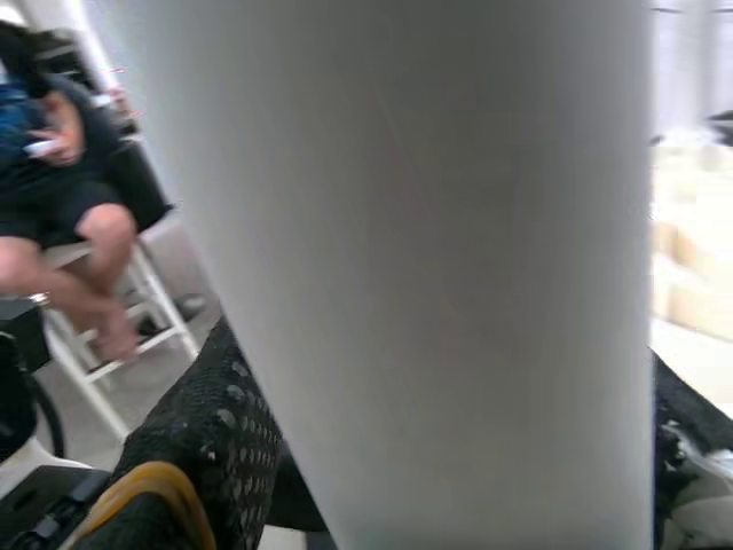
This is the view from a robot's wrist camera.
Prompt: distance camera the leg at (434, 264)
A rough figure will do. Spell it out.
Response: Forty-nine millimetres.

Prompt: How far is the point at (535, 136) from me, looking through this camera? A rough figure will do. Spell it out.
Response: Forty-four millimetres.

Prompt: What is the direct line distance between the leg at (434, 264) and the point at (198, 46)? A rough figure will do. Spell it out.
Response: Thirty-one millimetres.

Prompt: What's the depth to the point at (230, 88)? A rough figure will do. Spell it out.
Response: Forty-four millimetres.

Prompt: how far away is the point at (132, 457) from the point at (229, 152)
A rough figure will do. Spell it out.
Response: Forty-three millimetres.

Prompt: Estimate how far from the lens the point at (218, 455) is. A rough figure will do. Spell it out.
Response: Sixty-two millimetres.

